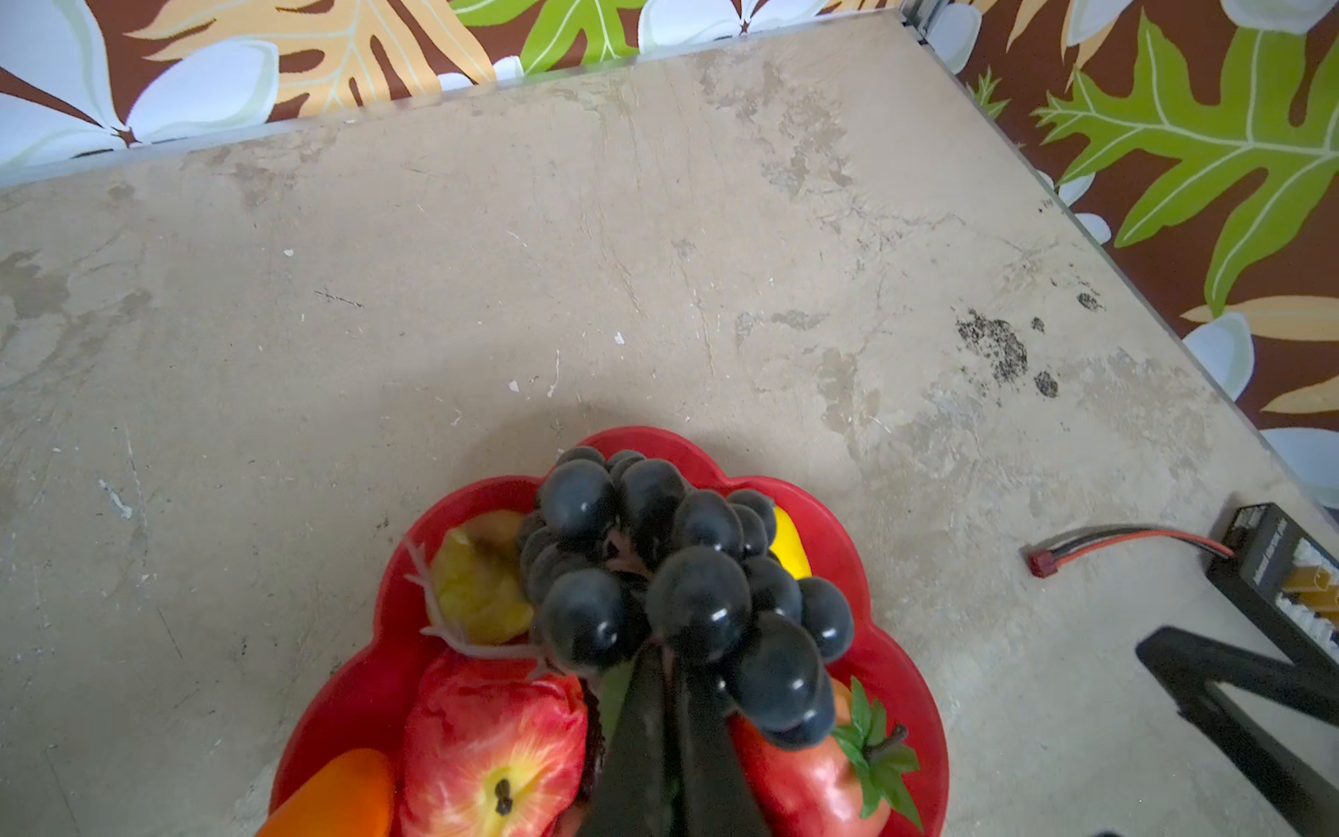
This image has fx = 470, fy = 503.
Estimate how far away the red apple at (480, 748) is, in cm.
16.4
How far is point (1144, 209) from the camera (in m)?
0.427
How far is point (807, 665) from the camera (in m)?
0.081
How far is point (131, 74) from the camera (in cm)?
30.1
